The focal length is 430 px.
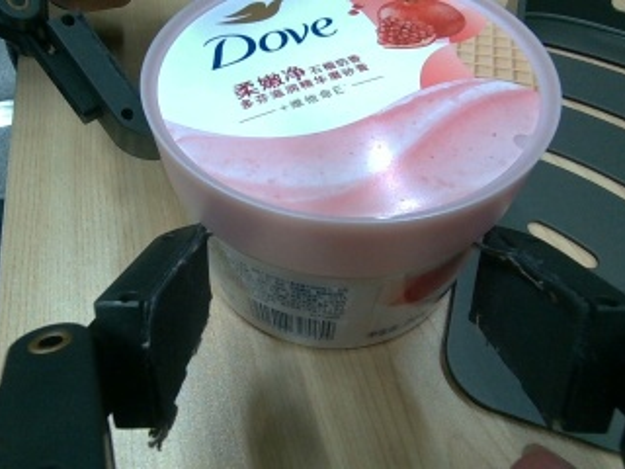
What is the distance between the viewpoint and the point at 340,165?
0.074m

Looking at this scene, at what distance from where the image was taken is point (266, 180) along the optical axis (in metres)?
0.071

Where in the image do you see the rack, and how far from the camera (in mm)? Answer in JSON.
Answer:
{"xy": [600, 167], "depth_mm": 177}

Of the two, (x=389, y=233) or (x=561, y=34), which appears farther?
(x=561, y=34)

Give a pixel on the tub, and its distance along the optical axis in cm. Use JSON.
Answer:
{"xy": [356, 137], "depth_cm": 7.7}

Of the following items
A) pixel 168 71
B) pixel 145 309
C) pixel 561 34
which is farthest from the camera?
pixel 561 34

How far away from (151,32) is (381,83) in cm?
19.4

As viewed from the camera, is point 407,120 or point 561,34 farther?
point 561,34

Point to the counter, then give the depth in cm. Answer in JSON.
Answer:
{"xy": [71, 225], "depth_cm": 15.8}

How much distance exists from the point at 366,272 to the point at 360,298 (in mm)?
24

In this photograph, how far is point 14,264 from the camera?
5.84 inches

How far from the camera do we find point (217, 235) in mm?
87

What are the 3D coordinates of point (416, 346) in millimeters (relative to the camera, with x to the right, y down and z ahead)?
(33, 35, 134)

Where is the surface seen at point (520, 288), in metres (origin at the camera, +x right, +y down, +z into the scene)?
(0.038, 0.010, 0.079)

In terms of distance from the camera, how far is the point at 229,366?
13.0 cm

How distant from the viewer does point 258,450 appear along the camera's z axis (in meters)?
0.117

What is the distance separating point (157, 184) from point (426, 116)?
12.3 cm

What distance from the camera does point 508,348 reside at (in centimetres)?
8.4

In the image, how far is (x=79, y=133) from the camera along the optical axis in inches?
7.29

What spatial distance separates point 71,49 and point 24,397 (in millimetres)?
89
